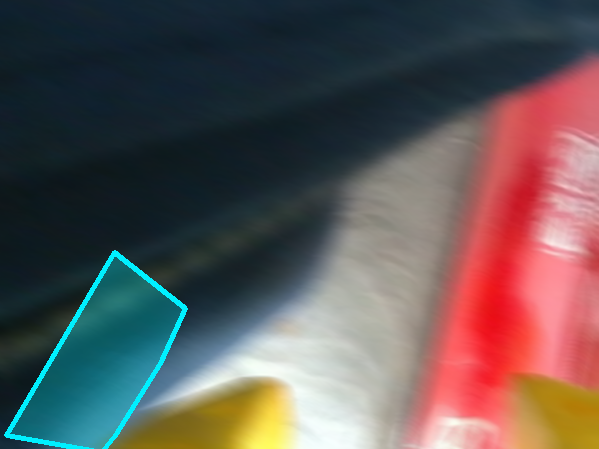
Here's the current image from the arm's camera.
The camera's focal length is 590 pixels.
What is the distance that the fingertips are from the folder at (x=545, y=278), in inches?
The fingertips are 3 inches from the folder at (x=545, y=278).
